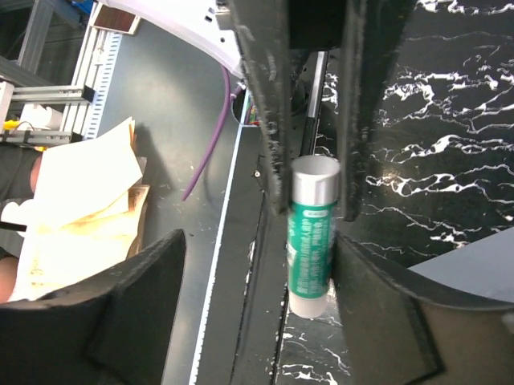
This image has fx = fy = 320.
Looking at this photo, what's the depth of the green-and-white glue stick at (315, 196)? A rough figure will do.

I'd estimate 0.11 meters.

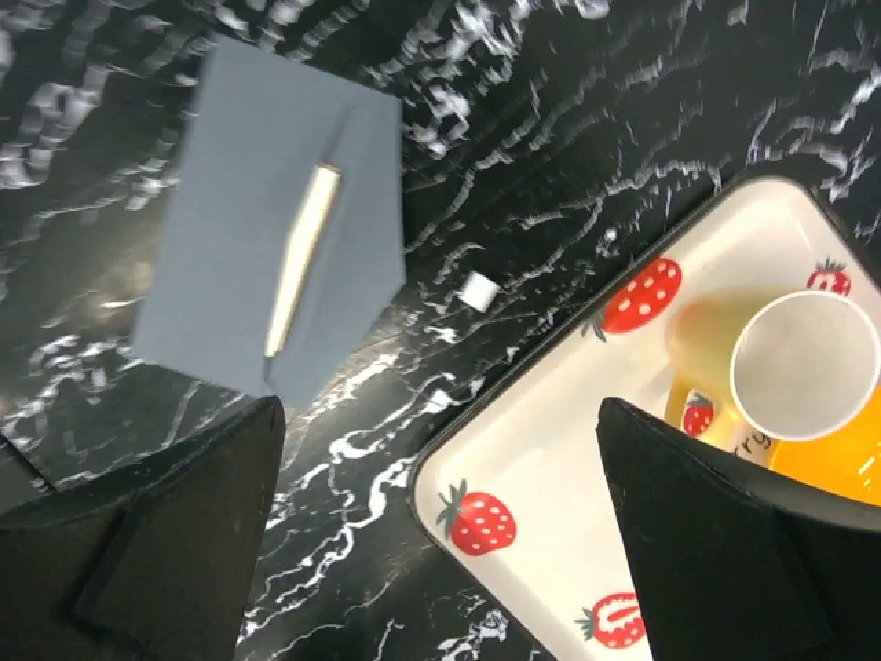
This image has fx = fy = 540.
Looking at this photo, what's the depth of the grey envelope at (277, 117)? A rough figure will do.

I'd estimate 0.35 meters.

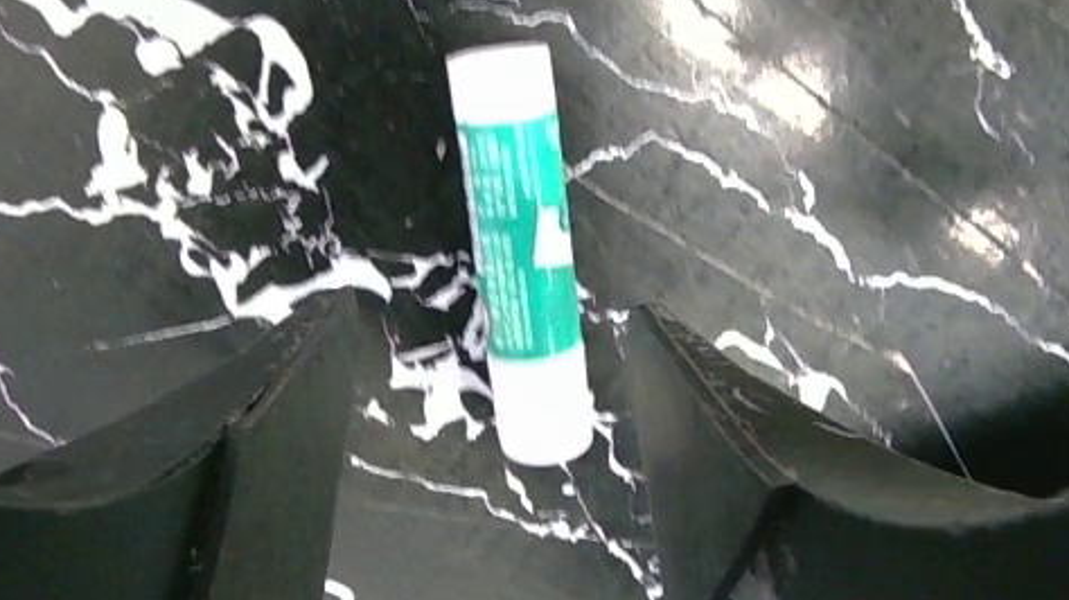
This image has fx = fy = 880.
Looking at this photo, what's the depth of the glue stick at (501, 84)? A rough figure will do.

I'd estimate 0.16 meters.

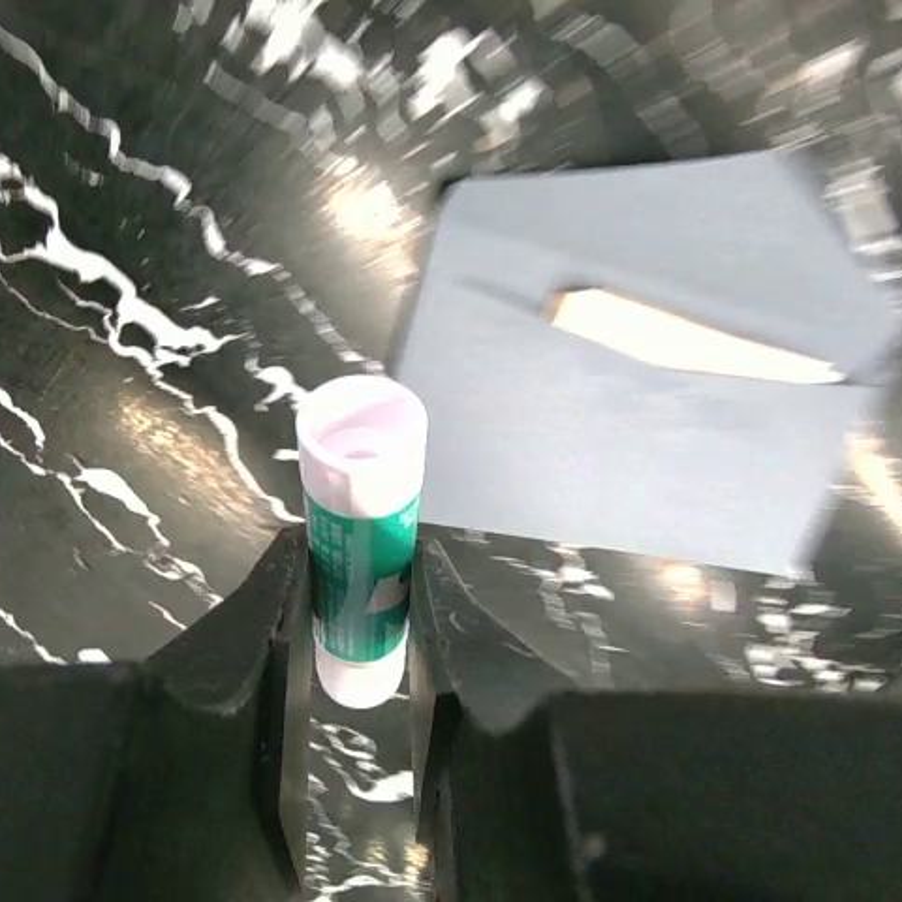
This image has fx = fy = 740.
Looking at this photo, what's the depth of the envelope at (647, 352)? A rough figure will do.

I'd estimate 0.28 meters.

